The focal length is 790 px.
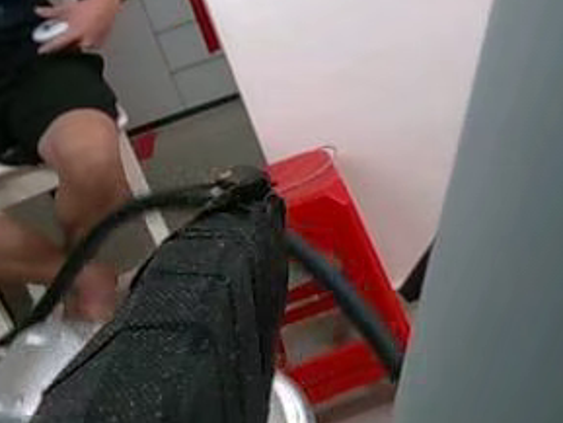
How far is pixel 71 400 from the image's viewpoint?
0.074 m

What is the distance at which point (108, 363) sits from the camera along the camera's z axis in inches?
3.02

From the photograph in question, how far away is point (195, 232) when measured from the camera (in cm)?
9.3

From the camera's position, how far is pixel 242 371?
3.29 inches

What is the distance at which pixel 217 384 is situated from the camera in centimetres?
7.7

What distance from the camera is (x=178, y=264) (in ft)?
0.286

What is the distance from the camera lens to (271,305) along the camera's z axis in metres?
0.094

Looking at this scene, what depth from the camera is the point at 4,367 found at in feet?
0.949
